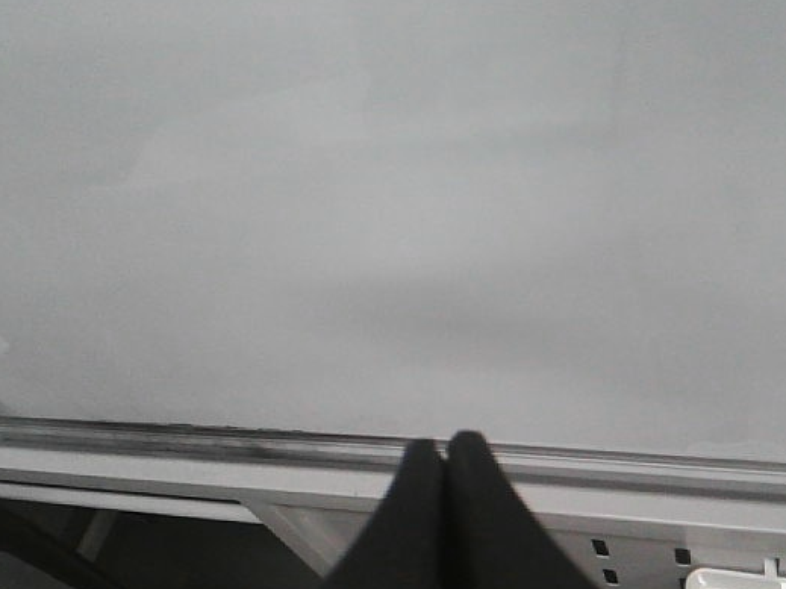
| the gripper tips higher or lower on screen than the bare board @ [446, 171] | lower |
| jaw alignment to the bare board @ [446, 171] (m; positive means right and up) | [-0.001, +0.030] |
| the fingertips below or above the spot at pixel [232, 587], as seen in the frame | above |
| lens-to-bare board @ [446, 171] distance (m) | 0.203 |
